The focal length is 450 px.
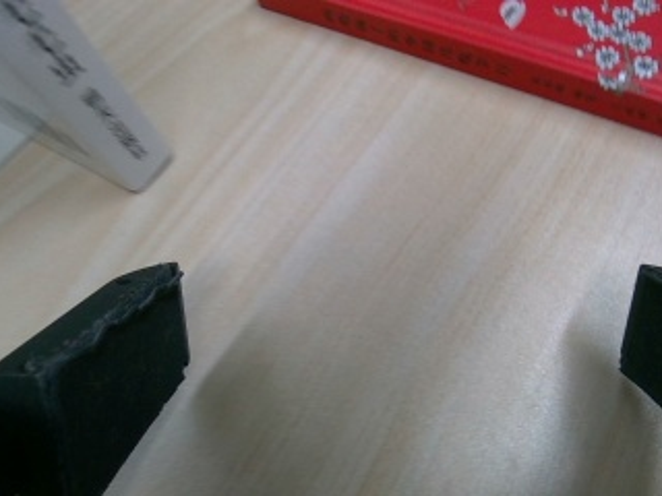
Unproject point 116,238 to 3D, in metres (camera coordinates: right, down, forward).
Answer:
(-0.057, -0.002, 0.124)

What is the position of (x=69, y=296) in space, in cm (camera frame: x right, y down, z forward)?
(-6.6, 1.2, 11.8)

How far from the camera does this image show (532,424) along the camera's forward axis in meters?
0.091

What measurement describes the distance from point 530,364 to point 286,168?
0.266ft

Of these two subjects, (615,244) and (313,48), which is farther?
(313,48)

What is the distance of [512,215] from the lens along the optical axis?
0.114m

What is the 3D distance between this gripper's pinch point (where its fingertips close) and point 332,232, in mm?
22

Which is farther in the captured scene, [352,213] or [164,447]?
[352,213]

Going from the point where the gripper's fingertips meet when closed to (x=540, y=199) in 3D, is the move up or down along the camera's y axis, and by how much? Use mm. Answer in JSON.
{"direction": "up", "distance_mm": 20}

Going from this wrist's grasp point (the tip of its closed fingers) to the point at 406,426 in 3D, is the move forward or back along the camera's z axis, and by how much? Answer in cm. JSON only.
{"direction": "back", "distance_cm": 1.8}

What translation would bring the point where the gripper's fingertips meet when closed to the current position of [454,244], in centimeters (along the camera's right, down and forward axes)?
(1.3, -0.8, -0.1)

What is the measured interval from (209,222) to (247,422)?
5.3 centimetres

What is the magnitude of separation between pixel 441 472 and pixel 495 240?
0.182ft

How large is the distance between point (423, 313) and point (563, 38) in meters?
0.092

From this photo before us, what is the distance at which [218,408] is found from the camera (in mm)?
101

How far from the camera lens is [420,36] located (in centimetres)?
13.6

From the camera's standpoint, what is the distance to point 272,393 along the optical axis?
101 millimetres

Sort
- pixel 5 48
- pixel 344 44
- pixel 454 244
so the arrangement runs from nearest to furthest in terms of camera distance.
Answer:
pixel 5 48 < pixel 454 244 < pixel 344 44

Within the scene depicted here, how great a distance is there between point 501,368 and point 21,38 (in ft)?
0.386

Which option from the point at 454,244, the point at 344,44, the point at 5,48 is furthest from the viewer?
the point at 344,44

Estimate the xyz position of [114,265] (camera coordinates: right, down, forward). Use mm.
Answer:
(-56, 5, 120)

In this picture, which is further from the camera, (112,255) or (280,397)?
(112,255)

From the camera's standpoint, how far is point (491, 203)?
0.116 m

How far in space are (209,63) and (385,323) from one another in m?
0.105

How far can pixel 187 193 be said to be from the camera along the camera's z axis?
12.8 centimetres

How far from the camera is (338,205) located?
121 millimetres

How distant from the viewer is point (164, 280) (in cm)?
7.8
